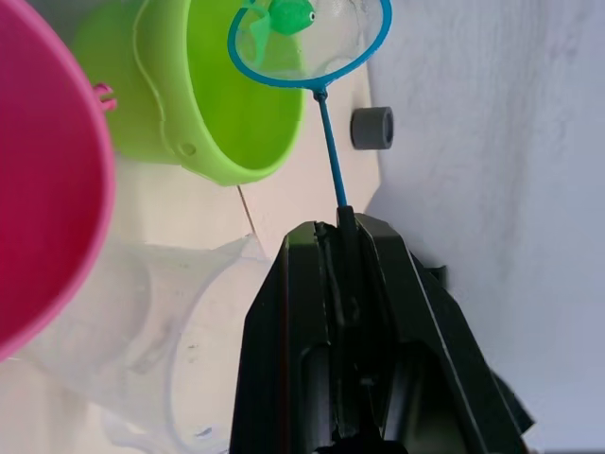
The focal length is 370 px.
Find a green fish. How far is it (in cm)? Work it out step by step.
Position in the image: (288, 14)
Edges: (251, 34), (313, 22)
Size in pixels = sqrt((313 - 251)^2 + (34 - 22)^2) = 63 px
Physical size: about 2.8 cm
Depth = focal length * physical size / size in pixels = 370 * 2.8 / 63 = 16.4 cm
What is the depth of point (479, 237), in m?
0.758
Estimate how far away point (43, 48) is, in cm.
11.0
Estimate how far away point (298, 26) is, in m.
0.167
